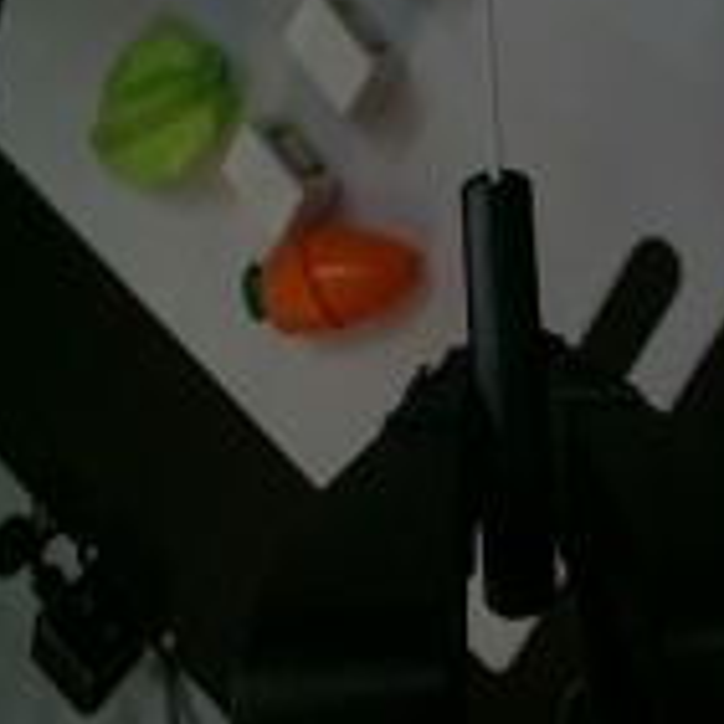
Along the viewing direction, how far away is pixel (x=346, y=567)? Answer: It's roughly 0.085 m from the lens.
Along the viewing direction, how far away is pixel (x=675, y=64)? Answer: It's roughly 0.298 m from the lens.
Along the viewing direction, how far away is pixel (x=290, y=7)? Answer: It's roughly 0.363 m from the lens.
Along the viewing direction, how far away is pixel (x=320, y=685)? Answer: It's roughly 0.075 m from the lens.
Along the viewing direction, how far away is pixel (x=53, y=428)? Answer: It's roughly 0.489 m from the lens.
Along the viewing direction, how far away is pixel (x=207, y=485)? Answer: It's roughly 0.444 m from the lens.
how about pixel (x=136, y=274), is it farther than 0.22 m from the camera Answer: yes
